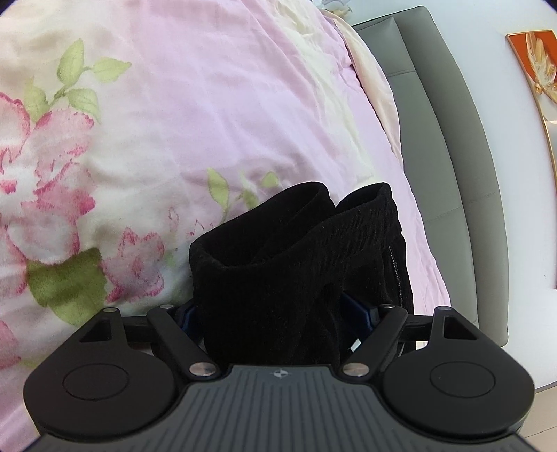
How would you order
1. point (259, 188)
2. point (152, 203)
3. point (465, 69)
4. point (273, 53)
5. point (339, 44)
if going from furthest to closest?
1. point (465, 69)
2. point (339, 44)
3. point (273, 53)
4. point (259, 188)
5. point (152, 203)

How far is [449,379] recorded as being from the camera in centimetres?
4.7

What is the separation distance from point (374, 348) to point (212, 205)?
120 mm

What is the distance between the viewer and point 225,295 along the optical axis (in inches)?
3.88

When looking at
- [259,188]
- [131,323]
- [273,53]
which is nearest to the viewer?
[131,323]

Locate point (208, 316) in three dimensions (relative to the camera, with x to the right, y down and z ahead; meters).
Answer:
(-0.030, 0.036, 0.101)

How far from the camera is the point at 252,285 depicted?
9.8 centimetres

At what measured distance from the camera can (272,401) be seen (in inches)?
1.93

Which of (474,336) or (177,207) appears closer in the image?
(474,336)

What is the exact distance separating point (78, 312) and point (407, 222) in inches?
29.56

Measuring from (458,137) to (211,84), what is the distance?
3.925 feet

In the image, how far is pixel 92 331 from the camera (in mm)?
70

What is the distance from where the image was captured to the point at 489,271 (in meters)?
0.997

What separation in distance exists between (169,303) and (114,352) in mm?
60

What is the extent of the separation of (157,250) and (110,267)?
0.027 meters

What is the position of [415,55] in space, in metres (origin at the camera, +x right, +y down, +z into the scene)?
(0.647, -0.826, 0.882)

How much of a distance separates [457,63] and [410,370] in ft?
4.941

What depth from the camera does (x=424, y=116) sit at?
0.934m

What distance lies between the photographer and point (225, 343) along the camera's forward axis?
100mm

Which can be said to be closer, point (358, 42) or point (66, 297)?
point (66, 297)

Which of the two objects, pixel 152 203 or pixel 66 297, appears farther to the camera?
pixel 152 203

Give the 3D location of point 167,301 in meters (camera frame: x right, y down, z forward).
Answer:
(-0.056, 0.036, 0.117)

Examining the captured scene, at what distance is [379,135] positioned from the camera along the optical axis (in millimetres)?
666
